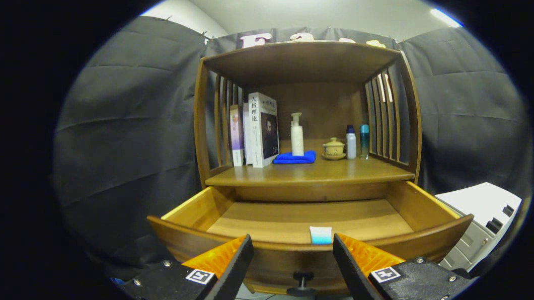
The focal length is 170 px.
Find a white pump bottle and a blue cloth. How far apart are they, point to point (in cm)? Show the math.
White pump bottle: pixel (296, 129), depth ≈ 55.8 cm
Blue cloth: pixel (285, 157), depth ≈ 55.0 cm
Offset in the image plane ≈ 12.2 cm
Depth offset = 55.8 − 55.0 = 0.8 cm
Total distance = √(offset in the image plane² + depth offset²) = √(12.2² + 0.8²) = 12.2 cm
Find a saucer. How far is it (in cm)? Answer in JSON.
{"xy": [327, 156], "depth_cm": 55.9}
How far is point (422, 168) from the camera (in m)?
0.946
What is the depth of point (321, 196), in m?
0.462
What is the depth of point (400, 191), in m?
0.347
